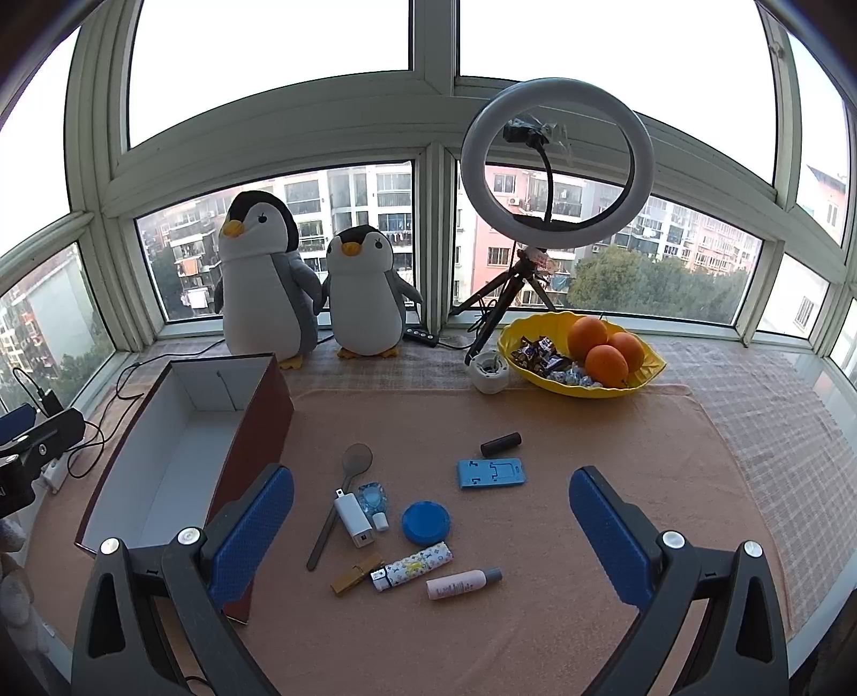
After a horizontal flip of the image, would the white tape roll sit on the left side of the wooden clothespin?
yes

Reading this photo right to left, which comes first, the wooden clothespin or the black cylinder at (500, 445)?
the black cylinder

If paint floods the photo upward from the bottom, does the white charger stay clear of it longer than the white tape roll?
no

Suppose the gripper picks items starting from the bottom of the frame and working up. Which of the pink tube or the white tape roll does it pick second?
the white tape roll

